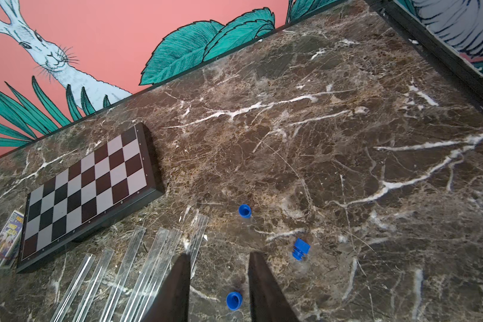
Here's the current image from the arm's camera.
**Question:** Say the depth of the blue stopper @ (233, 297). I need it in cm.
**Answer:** Looks like 23.1 centimeters.

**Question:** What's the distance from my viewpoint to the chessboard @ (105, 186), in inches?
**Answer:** About 13.6 inches from the camera.

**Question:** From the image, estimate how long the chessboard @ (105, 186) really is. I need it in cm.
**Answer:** 28.3 centimeters or so.

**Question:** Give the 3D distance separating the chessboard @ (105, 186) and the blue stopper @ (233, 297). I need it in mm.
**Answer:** I'd say 261 millimeters.

